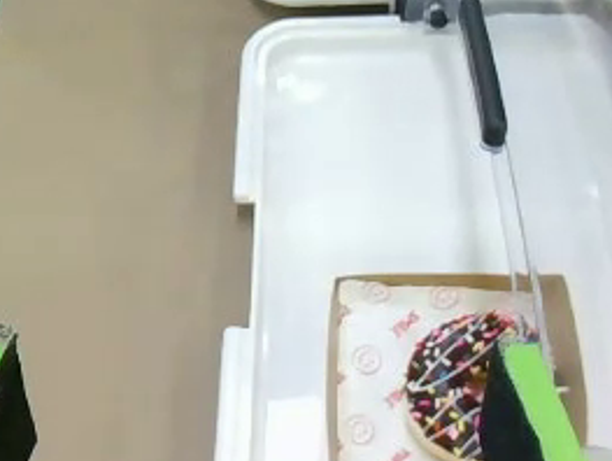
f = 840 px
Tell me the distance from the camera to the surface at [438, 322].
0.510 m
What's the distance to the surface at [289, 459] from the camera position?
0.480 m
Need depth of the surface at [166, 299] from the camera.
0.555 m
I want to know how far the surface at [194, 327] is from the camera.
0.543 m
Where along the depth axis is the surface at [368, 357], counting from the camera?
0.506 m
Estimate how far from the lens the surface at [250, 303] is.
0.552 m
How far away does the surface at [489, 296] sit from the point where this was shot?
0.516 m
